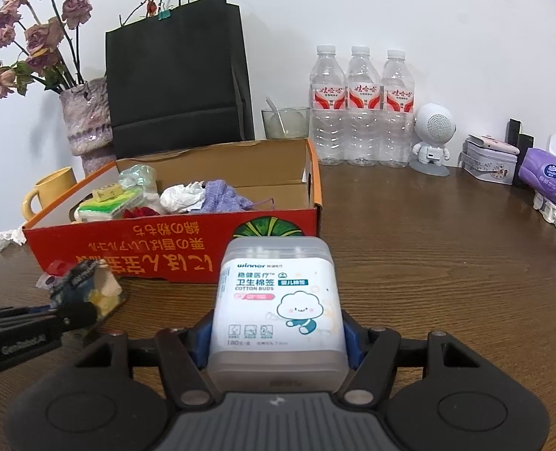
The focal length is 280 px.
> Please tell me whether the spot at (211, 113) or the spot at (275, 365) is farther from the camera. Return JSON.
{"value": "spot at (211, 113)"}
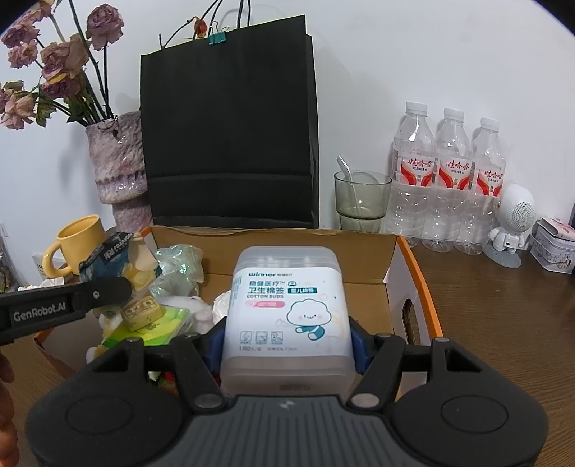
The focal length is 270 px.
> Please tell me whether the spot at (502, 194) or the spot at (182, 49) is farther from the camera. Return JSON.
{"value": "spot at (502, 194)"}
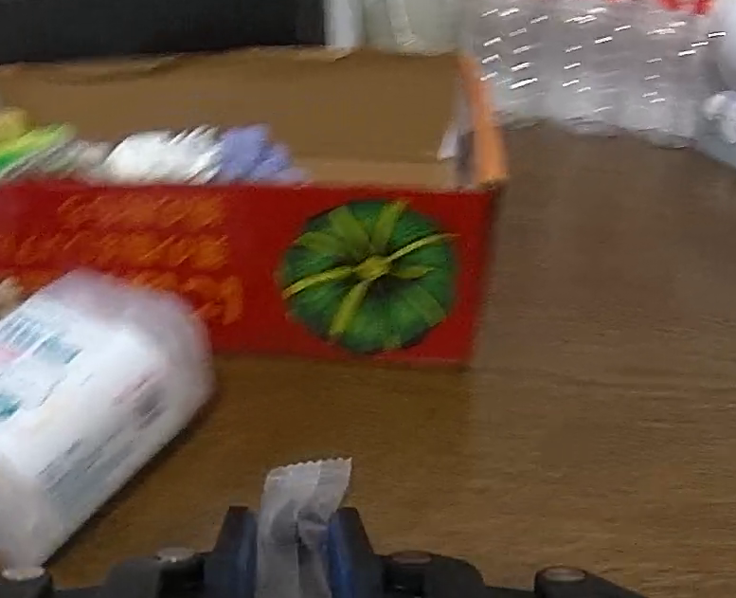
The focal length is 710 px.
> Please tell me whether the spot at (513, 392) or the spot at (312, 161) is farther from the camera. Return JSON.
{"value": "spot at (312, 161)"}
